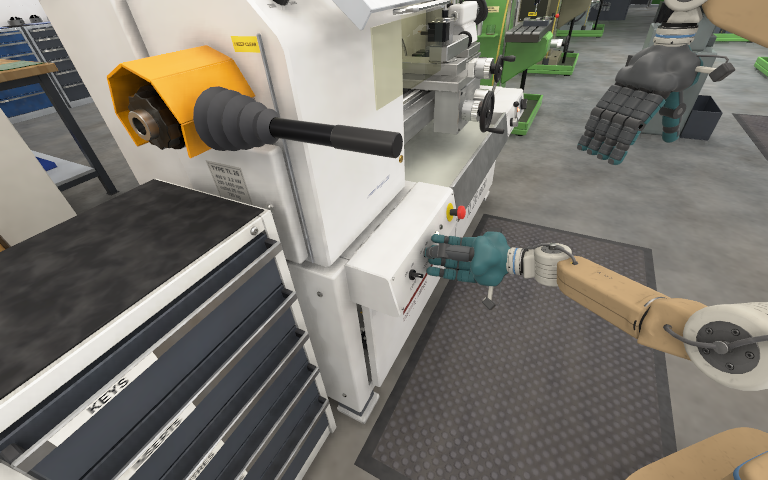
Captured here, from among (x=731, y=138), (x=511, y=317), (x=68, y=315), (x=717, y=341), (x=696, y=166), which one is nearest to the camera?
(x=717, y=341)

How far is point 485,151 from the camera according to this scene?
1290 mm

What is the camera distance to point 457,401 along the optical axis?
1.187 metres

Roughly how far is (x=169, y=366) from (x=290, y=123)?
0.400 meters

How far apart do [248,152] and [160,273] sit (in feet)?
0.840

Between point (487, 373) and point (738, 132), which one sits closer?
point (487, 373)

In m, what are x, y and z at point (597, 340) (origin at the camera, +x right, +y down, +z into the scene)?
(0.836, 0.394, 1.347)

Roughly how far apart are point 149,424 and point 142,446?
0.108ft

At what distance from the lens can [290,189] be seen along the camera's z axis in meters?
0.669

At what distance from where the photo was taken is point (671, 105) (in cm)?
70.1

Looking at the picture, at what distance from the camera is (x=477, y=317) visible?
1469mm

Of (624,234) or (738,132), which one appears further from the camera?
(738,132)

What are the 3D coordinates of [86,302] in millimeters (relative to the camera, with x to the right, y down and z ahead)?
(-397, 83, 459)

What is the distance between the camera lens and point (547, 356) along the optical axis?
51.34 inches

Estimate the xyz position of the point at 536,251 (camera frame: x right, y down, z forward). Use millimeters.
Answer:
(319, 24, 719)

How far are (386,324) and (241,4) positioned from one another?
0.826 m

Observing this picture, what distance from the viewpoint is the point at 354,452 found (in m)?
1.086

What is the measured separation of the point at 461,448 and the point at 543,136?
2.727m

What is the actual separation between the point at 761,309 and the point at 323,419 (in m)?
1.000

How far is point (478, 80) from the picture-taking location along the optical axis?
4.474 ft

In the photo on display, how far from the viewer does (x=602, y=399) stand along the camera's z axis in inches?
45.86

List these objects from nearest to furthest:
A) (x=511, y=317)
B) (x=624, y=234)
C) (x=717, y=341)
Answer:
1. (x=717, y=341)
2. (x=511, y=317)
3. (x=624, y=234)

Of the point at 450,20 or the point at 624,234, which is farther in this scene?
the point at 624,234
